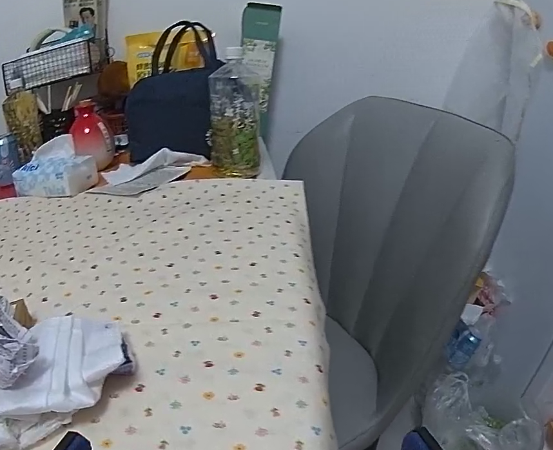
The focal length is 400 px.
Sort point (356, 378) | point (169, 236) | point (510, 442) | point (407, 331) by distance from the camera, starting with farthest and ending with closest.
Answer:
point (510, 442) > point (356, 378) > point (407, 331) > point (169, 236)

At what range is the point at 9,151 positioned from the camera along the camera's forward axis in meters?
0.698

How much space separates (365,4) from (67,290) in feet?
3.322

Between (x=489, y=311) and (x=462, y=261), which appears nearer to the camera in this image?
(x=462, y=261)

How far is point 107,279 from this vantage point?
1.284 feet

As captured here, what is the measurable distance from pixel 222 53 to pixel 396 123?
507 mm

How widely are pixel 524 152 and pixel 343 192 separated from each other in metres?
0.635

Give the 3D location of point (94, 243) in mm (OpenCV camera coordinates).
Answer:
(-228, 16, 464)

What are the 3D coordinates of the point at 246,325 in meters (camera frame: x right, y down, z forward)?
(-0.026, 0.087, 0.334)

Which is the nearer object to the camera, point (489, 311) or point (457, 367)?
point (457, 367)

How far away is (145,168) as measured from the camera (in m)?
0.701

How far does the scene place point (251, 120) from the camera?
664mm

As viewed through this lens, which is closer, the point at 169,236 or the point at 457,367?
the point at 169,236

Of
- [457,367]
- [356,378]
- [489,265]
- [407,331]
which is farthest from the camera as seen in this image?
[489,265]

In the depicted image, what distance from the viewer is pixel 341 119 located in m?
0.798

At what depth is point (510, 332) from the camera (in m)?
1.032

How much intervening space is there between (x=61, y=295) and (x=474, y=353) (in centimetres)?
102.0

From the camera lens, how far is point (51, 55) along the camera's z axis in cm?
81.4

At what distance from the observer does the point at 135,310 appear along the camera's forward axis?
1.136ft

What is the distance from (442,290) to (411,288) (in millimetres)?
109

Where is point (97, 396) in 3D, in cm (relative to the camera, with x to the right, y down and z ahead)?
(-12.2, 11.2, 23.1)

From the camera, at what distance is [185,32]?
2.609 ft

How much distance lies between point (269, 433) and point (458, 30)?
1183 millimetres
